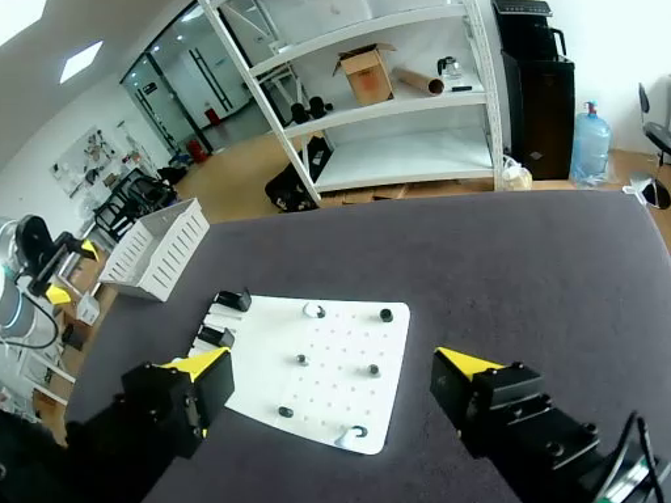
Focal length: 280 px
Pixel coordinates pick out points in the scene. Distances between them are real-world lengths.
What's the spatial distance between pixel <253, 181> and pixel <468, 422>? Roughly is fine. around 9 feet
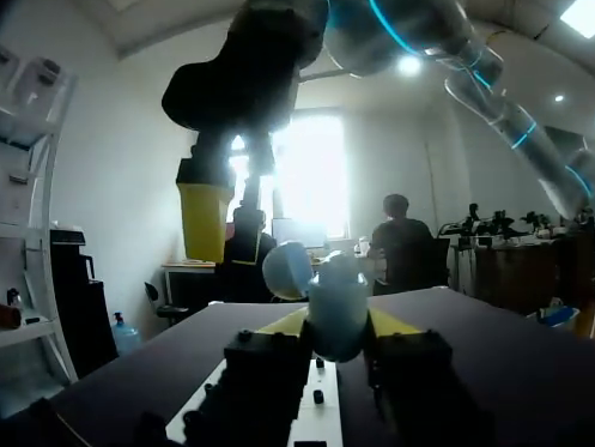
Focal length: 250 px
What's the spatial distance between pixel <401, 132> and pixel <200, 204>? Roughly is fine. around 10 feet
